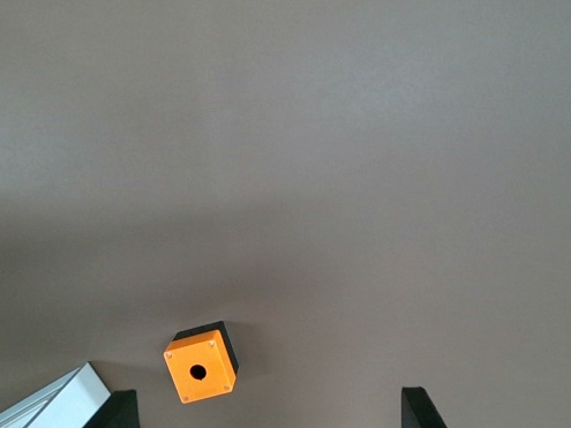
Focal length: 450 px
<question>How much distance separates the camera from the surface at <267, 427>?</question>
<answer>Around 65.8cm.</answer>
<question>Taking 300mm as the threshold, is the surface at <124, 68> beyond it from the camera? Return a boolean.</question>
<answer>True</answer>
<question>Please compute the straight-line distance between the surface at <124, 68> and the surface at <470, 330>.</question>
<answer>Around 58.4cm.</answer>
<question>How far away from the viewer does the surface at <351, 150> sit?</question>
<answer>Around 58.3cm.</answer>
